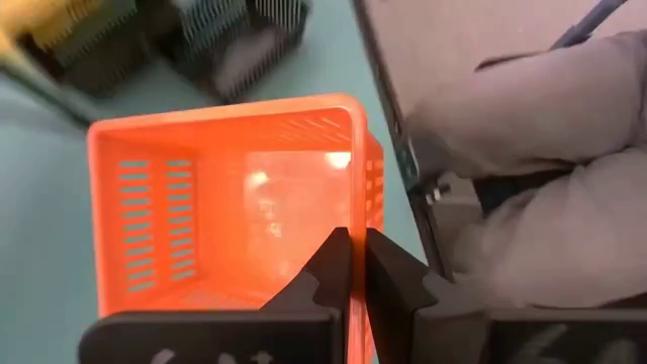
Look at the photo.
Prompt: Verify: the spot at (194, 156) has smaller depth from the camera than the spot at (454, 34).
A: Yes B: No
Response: A

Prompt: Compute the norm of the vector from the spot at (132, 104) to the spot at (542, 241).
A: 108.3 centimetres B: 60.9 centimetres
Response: B

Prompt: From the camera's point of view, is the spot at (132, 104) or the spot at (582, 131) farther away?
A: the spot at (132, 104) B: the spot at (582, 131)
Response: B

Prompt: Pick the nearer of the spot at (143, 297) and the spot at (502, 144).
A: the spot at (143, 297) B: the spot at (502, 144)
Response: A

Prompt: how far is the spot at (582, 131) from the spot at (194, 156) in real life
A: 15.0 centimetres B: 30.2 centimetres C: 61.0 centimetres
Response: C

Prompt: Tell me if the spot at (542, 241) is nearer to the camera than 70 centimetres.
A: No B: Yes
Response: B

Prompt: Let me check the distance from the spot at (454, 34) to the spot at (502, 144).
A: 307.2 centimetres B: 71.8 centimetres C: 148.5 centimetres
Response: B

